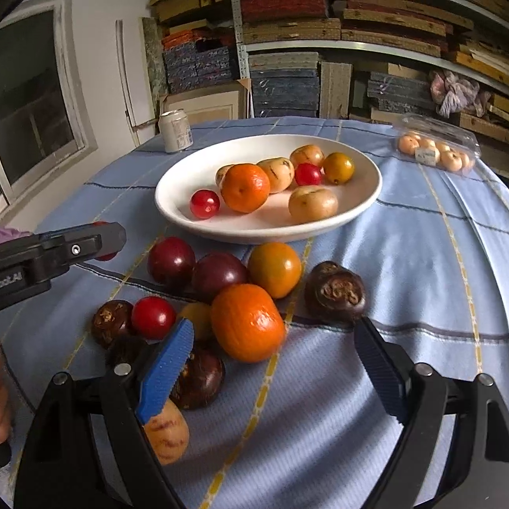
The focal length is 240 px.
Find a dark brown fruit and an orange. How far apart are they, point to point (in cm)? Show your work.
Dark brown fruit: pixel (112, 318), depth: about 14.3 cm
Orange: pixel (247, 322), depth: about 11.9 cm
Gap across the image: about 10.5 cm
Depth gap = 14.3 - 11.9 = 2.4 cm
Distance = sqrt(gap across the image^2 + depth gap^2) = sqrt(10.5^2 + 2.4^2) = 10.8 cm
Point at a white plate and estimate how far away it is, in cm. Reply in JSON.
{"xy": [177, 195], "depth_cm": 26.3}
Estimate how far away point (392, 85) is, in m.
0.894
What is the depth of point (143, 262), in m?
0.212
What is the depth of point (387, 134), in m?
0.450
